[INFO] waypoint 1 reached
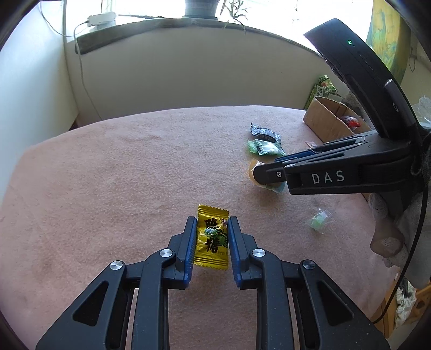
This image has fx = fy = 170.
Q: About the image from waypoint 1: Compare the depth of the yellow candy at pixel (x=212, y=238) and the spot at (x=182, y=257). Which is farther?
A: the yellow candy at pixel (x=212, y=238)
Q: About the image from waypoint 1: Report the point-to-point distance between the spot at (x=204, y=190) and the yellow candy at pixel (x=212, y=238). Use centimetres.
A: 6.9 centimeters
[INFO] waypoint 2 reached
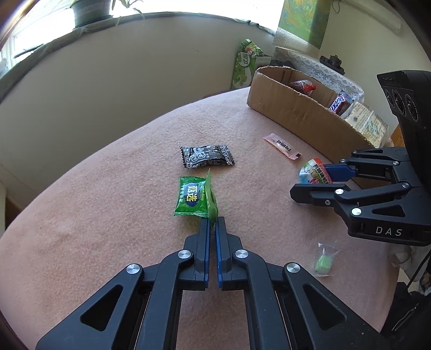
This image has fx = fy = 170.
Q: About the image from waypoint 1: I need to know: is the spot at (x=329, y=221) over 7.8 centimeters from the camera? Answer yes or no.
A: yes
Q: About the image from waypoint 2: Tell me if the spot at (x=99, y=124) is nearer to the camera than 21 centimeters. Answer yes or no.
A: no
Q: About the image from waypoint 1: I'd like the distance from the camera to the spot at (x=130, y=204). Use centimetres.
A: 14.7 centimeters
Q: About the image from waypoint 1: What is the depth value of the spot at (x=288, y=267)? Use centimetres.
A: 6.8 centimeters
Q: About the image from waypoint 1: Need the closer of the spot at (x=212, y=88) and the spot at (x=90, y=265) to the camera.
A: the spot at (x=90, y=265)
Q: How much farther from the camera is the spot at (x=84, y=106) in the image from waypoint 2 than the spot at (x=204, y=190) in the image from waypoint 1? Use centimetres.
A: 19.4 centimeters
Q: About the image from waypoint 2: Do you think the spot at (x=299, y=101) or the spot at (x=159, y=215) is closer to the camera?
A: the spot at (x=159, y=215)
